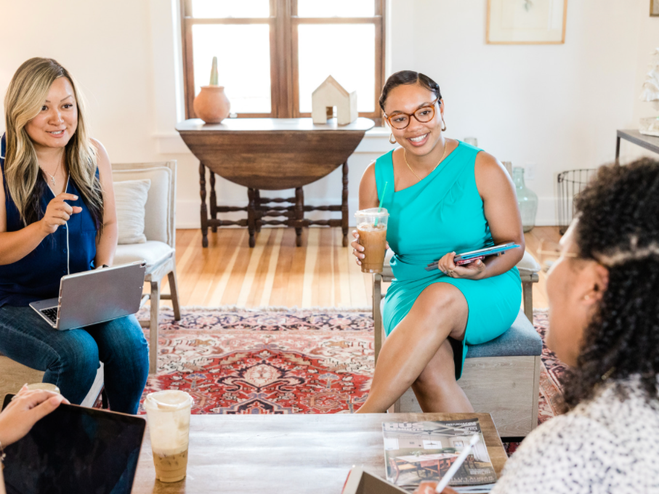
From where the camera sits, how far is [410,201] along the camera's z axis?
6.92 feet

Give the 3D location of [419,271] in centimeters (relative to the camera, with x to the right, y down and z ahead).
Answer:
(27, 7, 207)

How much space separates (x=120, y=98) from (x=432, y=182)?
3023 mm

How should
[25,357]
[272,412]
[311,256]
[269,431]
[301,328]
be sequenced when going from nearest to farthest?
[269,431] → [25,357] → [272,412] → [301,328] → [311,256]

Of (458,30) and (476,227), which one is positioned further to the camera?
(458,30)

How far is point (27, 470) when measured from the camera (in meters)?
1.18

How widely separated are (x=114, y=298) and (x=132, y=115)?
9.39 ft

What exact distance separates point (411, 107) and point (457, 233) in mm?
393

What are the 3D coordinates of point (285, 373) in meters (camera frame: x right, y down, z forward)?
(-0.16, 0.47, 2.59)

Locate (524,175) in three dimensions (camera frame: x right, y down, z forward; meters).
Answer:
(1.29, -0.47, 4.57)

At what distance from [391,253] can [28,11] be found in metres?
3.13

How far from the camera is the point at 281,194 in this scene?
4.65m

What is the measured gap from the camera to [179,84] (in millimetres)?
4507

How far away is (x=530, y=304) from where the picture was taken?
2420 mm

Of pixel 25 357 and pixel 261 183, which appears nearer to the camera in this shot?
pixel 25 357

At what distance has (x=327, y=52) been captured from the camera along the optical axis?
15.1 feet

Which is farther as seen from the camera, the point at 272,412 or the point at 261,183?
the point at 261,183

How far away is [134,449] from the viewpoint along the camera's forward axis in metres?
1.16

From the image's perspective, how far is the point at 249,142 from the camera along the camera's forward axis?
4.02 meters

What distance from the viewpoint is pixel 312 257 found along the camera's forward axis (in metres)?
4.08

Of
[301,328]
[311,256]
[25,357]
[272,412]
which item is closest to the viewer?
[25,357]

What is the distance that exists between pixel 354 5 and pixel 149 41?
1332 mm

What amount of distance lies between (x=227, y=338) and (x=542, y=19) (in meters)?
2.86
